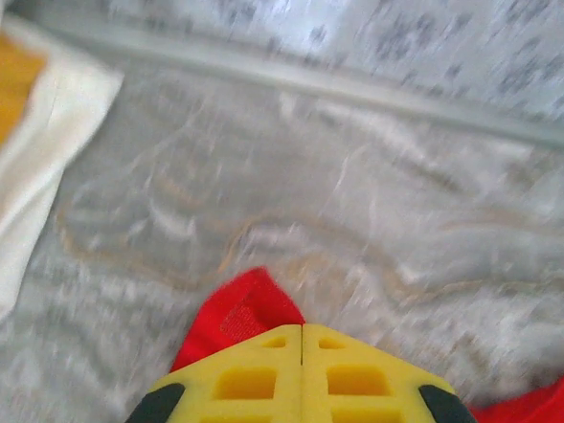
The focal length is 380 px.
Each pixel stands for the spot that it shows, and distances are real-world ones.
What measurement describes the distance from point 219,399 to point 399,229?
22.3 cm

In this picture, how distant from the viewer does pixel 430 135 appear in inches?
11.41

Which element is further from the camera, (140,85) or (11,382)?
(140,85)

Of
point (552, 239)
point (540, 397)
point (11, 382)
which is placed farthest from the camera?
point (552, 239)

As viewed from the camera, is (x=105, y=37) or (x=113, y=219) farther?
(x=105, y=37)

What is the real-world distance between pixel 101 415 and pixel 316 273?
0.453ft

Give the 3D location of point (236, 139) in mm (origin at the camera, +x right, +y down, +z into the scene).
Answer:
(-29, -47, 246)

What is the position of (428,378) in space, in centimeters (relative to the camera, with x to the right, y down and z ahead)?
(2.5, 2.9, 6.4)

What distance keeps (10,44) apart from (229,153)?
0.125 metres

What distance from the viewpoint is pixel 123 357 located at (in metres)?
0.202

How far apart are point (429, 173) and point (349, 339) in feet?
0.754

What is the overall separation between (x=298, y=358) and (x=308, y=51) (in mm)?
256

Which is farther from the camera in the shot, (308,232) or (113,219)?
(308,232)

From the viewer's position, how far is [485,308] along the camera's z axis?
0.267 metres

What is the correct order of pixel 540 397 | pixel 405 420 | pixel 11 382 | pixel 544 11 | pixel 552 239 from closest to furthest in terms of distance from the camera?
pixel 405 420
pixel 11 382
pixel 544 11
pixel 540 397
pixel 552 239

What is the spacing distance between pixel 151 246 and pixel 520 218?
0.915 feet

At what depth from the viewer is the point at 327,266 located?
0.243 metres

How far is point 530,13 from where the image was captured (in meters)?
0.230

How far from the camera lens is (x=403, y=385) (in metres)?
0.062

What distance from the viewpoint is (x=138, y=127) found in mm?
231

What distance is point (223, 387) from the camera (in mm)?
70

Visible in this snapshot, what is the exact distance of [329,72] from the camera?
0.283m

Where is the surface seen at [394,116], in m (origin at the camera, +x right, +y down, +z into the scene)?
(0.086, -0.073, 0.285)
